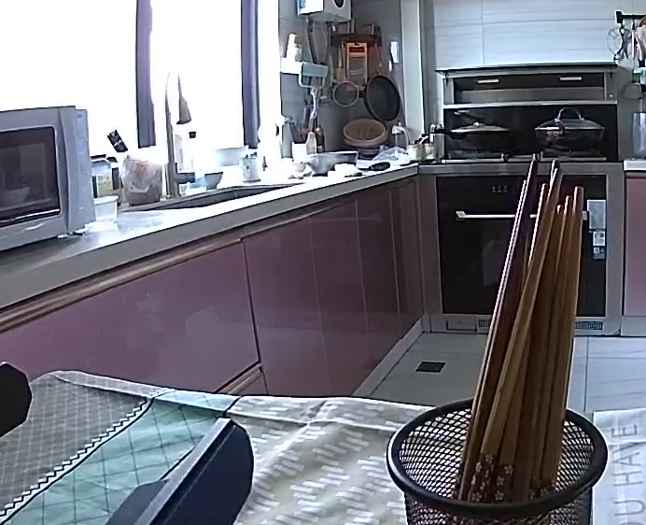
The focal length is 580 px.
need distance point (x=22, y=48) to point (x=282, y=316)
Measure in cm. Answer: The distance is about 110.4 centimeters.
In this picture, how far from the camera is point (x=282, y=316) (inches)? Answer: I'd estimate 60.1 inches.
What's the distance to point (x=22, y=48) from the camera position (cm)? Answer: Estimated at 144.3 centimeters.
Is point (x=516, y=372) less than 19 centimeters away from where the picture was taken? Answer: no
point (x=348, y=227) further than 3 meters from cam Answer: no
